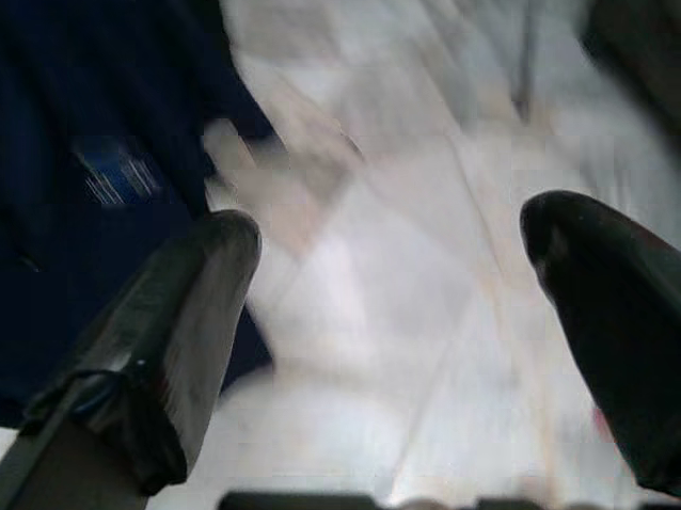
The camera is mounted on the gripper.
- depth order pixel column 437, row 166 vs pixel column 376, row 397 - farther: Pixel column 437, row 166.
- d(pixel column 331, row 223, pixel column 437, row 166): 26 centimeters.
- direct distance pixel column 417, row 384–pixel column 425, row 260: 24 centimeters.
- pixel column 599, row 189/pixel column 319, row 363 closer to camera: Pixel column 319, row 363.
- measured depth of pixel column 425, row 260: 84 centimeters.
